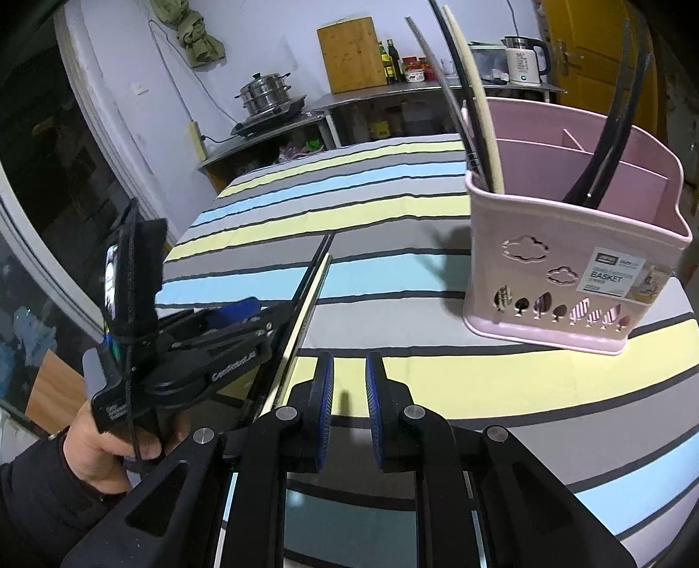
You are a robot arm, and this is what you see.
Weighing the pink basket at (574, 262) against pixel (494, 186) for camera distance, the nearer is the pink basket at (574, 262).
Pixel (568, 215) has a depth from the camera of 88 millimetres.
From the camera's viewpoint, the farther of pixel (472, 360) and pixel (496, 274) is pixel (472, 360).
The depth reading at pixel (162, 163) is 979 millimetres.
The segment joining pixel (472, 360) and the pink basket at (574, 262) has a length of 93 millimetres.
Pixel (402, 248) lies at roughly 257 millimetres from the camera.
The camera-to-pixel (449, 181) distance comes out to 321 millimetres.
